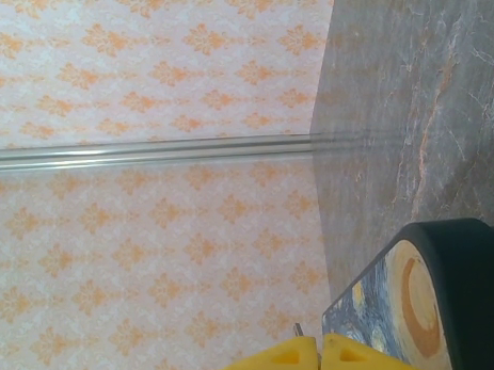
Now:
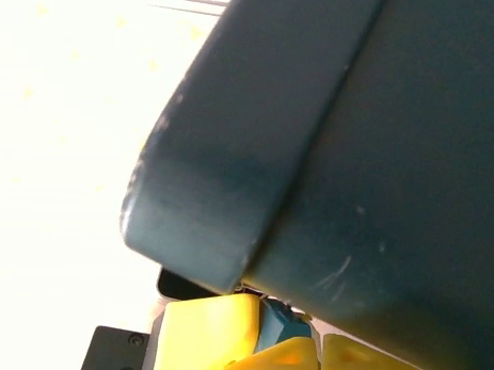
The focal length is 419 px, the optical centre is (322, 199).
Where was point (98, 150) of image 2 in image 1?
[132, 301]
